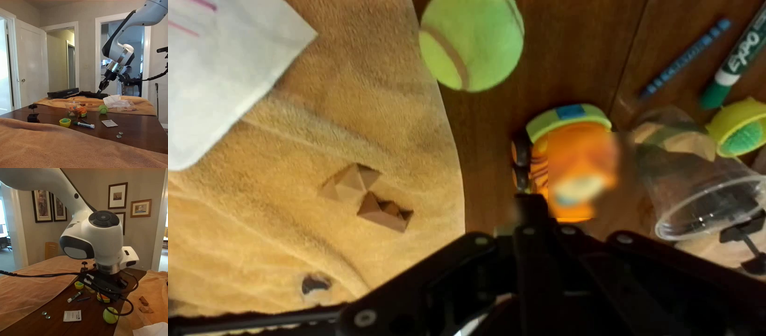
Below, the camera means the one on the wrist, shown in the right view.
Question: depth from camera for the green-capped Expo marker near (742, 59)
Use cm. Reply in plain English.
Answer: Roughly 27.5 cm.

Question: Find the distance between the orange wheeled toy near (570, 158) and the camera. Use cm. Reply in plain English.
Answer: 28.4 cm from the camera.

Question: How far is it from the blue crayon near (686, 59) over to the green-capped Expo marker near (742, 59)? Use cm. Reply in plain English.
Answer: Just about 4.3 cm.

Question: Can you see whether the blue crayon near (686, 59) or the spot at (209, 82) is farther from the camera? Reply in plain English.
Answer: the blue crayon near (686, 59)

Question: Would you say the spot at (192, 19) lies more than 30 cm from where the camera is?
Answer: No.

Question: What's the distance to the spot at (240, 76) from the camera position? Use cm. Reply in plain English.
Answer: I'd say 19.9 cm.

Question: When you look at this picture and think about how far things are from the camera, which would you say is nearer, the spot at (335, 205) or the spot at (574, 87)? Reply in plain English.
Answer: the spot at (574, 87)

